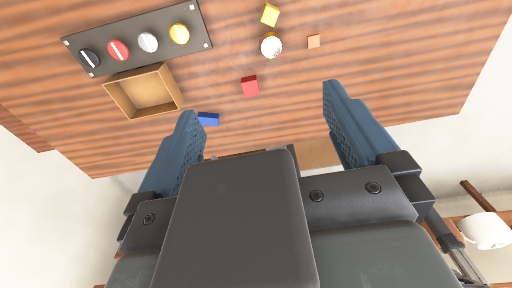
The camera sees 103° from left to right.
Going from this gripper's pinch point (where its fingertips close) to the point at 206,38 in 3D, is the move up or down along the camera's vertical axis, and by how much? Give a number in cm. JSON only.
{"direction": "up", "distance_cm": 21.7}

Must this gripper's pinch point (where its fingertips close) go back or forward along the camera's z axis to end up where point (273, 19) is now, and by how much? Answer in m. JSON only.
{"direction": "forward", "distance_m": 0.256}

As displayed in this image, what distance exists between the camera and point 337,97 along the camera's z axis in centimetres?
12.2

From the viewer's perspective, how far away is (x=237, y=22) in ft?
1.504

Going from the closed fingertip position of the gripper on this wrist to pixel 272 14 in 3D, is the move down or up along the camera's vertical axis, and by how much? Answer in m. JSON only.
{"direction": "up", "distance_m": 0.233}

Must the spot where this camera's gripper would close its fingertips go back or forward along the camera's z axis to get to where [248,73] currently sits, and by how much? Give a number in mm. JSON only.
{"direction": "forward", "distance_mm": 381}

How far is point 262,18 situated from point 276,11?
30mm

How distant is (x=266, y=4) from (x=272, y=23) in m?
0.035

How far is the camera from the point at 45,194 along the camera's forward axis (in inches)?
55.26

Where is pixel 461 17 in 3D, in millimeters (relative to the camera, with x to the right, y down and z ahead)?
(464, -285, 461)

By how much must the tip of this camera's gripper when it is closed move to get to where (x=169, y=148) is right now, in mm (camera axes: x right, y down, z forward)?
(-54, 28, -35)

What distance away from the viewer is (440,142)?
174.1 centimetres

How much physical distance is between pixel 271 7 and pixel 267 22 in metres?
0.026

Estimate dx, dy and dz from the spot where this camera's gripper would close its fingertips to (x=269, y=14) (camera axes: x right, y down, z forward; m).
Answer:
(0.024, -0.233, 0.250)

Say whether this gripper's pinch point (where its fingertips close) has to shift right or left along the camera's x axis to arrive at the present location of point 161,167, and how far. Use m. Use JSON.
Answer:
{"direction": "left", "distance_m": 0.053}

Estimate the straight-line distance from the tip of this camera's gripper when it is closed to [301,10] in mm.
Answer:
405

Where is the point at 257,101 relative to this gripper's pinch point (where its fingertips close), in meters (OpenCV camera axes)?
(0.002, -0.098, 0.437)

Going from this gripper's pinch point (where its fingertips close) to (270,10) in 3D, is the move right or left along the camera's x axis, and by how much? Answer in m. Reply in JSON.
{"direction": "right", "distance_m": 0.026}

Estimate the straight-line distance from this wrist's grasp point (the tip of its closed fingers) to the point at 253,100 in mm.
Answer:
446

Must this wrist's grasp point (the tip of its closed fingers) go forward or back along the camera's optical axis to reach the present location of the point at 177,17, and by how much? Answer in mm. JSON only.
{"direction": "forward", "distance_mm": 283}
